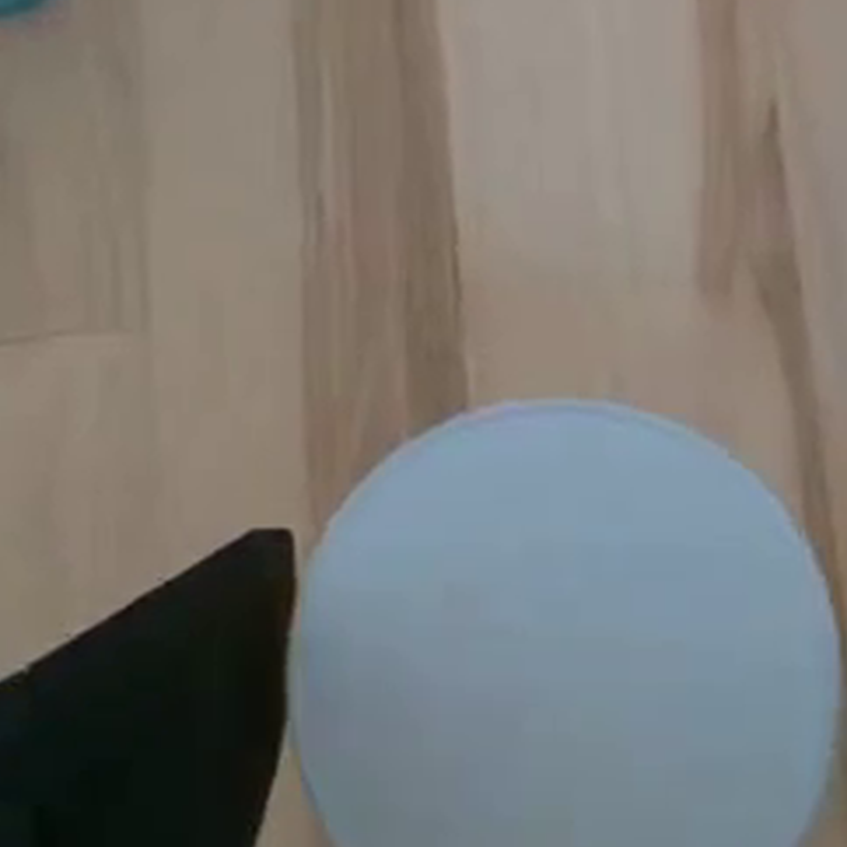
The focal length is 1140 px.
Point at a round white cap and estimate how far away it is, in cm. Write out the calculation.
Position in the image: (568, 652)
Endpoints: (292, 687), (838, 687)
Span in pixels = 838 - 292 = 546 px
Actual span ≈ 4.2 cm
Depth = focal length * actual span / span in pixels = 1140 * 4.2 / 546 = 8.8 cm
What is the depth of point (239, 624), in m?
0.09
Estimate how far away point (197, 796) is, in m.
0.08
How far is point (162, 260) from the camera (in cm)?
16.7
